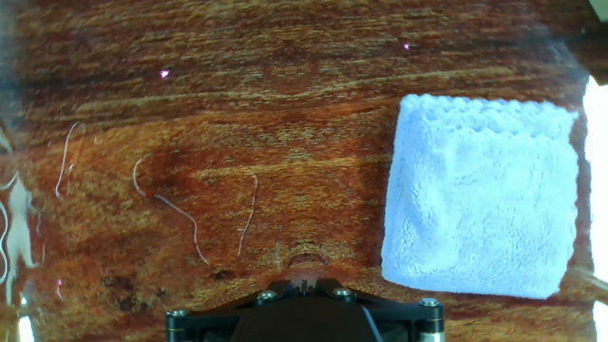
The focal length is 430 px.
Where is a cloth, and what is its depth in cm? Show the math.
Pixel: (480, 215)
Endpoints: (475, 292), (489, 101)
Span in pixels = sqrt((489 - 475)^2 + (292 - 101)^2) = 192 px
Physical span: about 15.8 cm
Distance from the camera = focal length * physical span / span in pixels = 430 * 15.8 / 192 = 35.4 cm
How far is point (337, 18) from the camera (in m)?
0.372
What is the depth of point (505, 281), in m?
0.345
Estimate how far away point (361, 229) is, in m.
0.379
